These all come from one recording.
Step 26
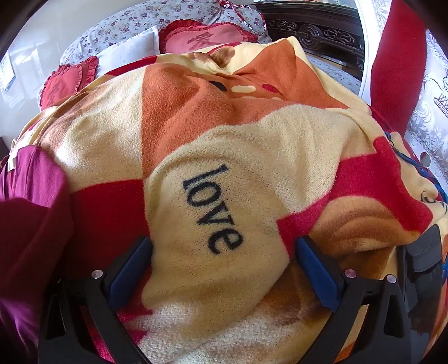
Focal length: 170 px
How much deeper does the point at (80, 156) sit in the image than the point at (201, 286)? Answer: 39 millimeters
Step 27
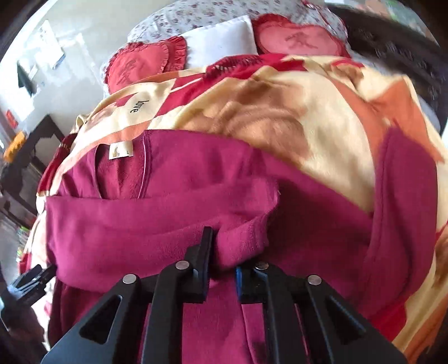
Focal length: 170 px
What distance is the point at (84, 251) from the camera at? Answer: 145 millimeters
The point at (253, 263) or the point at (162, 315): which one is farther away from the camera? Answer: the point at (253, 263)
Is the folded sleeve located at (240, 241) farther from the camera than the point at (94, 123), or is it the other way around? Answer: the point at (94, 123)
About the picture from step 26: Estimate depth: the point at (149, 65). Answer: 189 millimeters
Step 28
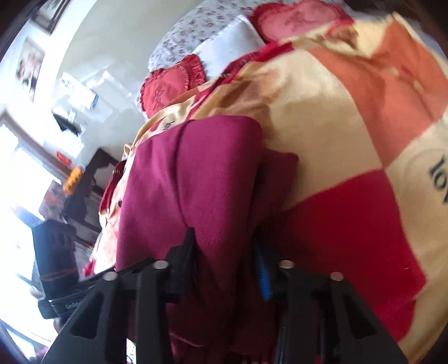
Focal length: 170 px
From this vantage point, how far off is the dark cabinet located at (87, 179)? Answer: 1278 millimeters
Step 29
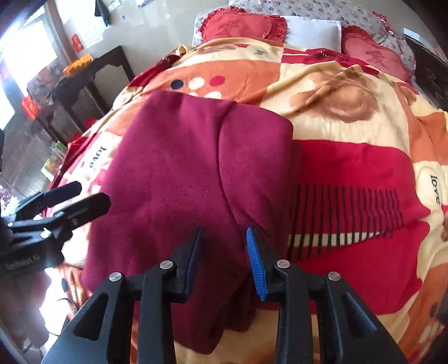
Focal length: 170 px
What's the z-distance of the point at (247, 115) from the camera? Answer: 170 millimeters
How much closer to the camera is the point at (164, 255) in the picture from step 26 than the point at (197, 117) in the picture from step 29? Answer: 90 millimeters
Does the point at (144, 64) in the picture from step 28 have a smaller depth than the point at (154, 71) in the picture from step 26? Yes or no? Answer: no
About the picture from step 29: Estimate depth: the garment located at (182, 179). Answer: 144 millimeters
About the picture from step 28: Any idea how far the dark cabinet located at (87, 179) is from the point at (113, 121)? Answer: 609 millimeters
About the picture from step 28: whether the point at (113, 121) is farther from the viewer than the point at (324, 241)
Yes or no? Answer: yes
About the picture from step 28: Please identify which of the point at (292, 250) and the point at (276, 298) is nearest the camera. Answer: the point at (276, 298)
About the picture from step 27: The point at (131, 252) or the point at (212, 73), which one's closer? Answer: the point at (131, 252)
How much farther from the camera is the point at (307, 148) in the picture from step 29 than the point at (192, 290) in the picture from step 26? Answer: 120 millimeters
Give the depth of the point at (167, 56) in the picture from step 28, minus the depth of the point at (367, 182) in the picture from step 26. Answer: 557 millimeters
